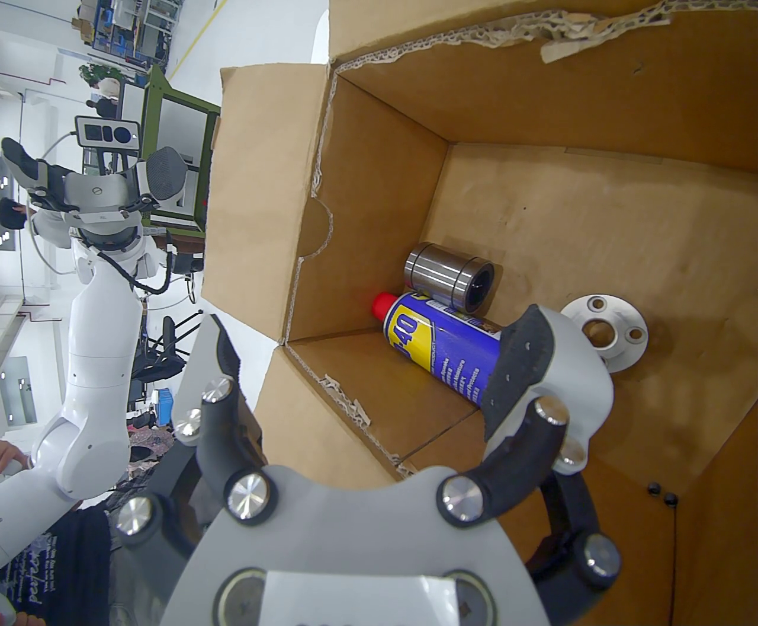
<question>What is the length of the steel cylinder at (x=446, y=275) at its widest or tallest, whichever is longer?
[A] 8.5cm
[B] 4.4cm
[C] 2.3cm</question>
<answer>[A]</answer>
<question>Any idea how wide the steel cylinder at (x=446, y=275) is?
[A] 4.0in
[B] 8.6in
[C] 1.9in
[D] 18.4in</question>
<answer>[C]</answer>
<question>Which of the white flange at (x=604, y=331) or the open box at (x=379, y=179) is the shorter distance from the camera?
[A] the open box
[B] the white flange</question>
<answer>[B]</answer>
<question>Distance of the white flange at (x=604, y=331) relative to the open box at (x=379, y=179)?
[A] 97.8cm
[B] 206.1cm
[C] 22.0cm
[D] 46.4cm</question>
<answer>[C]</answer>
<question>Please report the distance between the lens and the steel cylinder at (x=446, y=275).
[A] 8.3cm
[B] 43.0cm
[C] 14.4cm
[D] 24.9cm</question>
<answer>[D]</answer>
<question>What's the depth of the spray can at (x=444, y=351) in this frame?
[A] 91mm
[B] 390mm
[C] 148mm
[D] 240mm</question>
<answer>[D]</answer>
